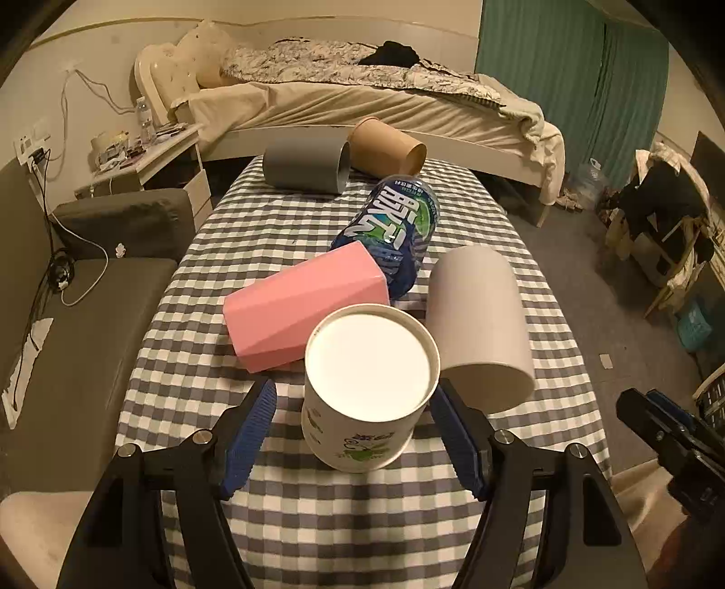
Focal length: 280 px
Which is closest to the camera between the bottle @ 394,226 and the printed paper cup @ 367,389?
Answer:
the printed paper cup
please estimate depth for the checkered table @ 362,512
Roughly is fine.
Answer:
about 0.13m
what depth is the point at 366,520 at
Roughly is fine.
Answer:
about 0.12m
